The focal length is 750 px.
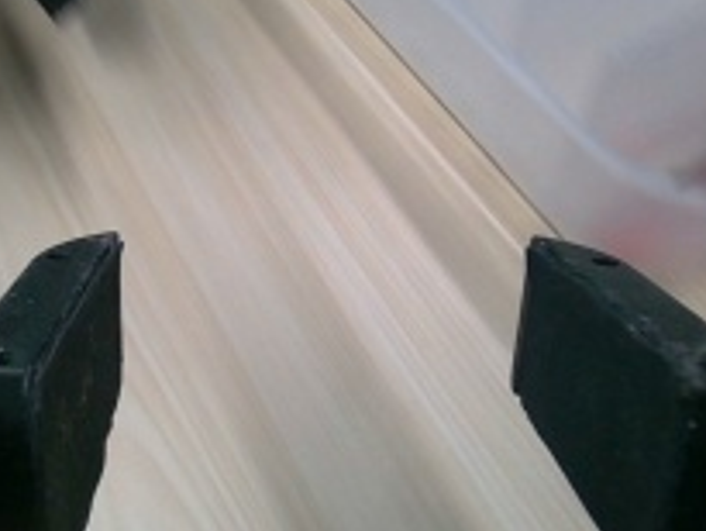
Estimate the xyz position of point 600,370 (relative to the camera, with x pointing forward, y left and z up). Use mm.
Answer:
(87, -26, -11)

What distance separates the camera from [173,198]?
0.221 m

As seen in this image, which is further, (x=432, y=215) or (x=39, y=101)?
(x=39, y=101)

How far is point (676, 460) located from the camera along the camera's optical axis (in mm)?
75

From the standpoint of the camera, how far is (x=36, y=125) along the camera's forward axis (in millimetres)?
238

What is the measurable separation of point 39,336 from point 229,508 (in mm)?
117

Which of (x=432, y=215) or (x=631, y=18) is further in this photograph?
(x=432, y=215)

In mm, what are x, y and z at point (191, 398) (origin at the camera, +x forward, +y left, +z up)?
(189, 42, -34)

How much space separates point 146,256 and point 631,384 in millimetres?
157

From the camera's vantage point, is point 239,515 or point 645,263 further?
point 645,263

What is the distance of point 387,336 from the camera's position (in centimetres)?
19.6

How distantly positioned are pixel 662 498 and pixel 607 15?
148 millimetres

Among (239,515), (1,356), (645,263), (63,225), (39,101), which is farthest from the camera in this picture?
(39,101)

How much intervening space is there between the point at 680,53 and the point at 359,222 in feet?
0.292

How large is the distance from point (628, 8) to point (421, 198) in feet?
0.230

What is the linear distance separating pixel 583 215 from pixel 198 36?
14.4cm

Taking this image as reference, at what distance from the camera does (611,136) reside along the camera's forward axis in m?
0.171

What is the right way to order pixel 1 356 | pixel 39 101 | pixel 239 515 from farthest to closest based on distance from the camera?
1. pixel 39 101
2. pixel 239 515
3. pixel 1 356

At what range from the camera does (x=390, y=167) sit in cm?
22.3

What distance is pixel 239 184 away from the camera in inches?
8.75

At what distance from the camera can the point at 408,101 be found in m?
0.235

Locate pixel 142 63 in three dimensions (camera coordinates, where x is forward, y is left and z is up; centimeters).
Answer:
(25.0, 7.3, 7.0)

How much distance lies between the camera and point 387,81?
0.240 metres
